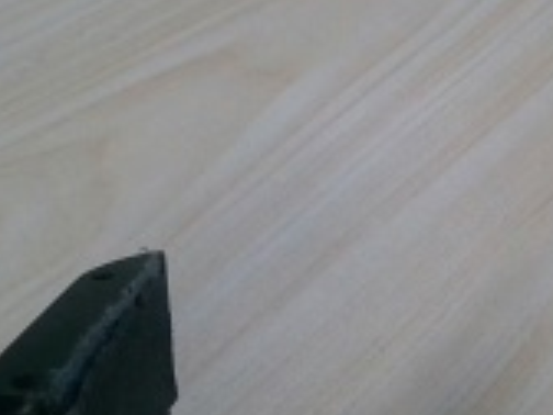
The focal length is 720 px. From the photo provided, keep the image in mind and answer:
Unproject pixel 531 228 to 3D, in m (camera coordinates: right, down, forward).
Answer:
(0.065, 0.005, 0.178)

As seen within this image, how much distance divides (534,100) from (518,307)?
68 mm

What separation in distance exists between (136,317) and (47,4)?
0.153 metres

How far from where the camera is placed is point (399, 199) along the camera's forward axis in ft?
0.595

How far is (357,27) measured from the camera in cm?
21.5

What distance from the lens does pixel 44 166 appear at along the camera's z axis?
184mm

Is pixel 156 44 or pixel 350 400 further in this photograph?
pixel 156 44

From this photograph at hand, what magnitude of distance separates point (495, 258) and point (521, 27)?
0.085 meters

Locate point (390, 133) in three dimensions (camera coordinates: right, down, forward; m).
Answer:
(0.031, -0.020, 0.194)

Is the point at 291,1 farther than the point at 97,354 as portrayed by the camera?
Yes

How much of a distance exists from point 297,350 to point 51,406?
96 millimetres

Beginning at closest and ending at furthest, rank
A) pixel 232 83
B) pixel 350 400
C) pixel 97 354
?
pixel 97 354 < pixel 350 400 < pixel 232 83

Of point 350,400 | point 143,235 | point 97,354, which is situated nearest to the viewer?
point 97,354

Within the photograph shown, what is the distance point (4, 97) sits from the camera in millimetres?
196

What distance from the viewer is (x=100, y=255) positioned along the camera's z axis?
17.1 cm

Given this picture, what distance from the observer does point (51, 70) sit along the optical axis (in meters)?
0.202

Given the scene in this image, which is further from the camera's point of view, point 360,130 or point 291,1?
point 291,1

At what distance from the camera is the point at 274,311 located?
0.164 metres

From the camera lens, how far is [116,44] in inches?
8.18

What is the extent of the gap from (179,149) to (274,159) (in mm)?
24

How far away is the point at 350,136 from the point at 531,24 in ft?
0.248

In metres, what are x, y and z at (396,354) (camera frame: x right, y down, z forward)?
(0.027, 0.033, 0.158)

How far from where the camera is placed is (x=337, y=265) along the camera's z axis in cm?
17.0
